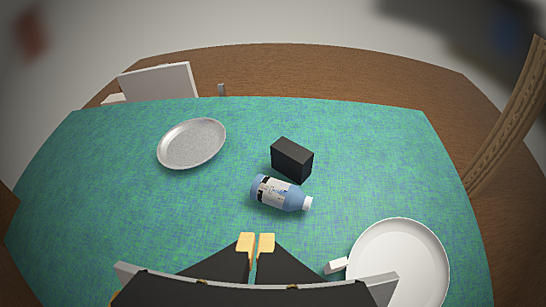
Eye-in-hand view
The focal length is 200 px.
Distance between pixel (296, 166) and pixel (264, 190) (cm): 8
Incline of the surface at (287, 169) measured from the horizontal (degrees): 90
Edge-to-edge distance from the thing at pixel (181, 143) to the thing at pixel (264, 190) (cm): 14
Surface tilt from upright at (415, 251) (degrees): 90
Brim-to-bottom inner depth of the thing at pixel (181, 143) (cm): 2
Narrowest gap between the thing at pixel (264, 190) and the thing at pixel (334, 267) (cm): 11
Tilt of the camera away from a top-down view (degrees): 43
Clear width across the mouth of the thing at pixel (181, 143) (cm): 21
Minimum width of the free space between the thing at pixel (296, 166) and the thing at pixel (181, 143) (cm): 14
